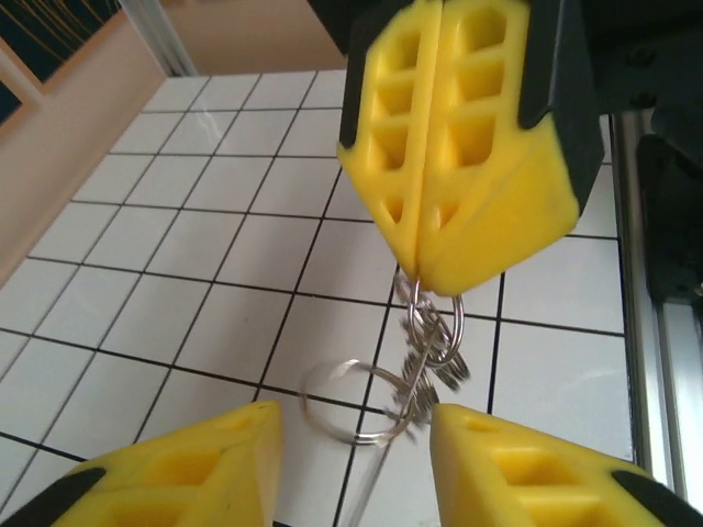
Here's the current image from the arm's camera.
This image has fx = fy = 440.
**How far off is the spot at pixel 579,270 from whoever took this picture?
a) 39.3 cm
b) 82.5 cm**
a)

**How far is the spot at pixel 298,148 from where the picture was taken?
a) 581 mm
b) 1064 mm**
a)

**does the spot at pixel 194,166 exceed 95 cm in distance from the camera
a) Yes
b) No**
b)

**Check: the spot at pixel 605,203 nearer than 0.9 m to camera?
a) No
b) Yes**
b)

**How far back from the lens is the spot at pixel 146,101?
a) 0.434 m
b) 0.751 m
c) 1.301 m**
b)

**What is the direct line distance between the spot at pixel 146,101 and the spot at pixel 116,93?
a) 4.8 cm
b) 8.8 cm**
a)

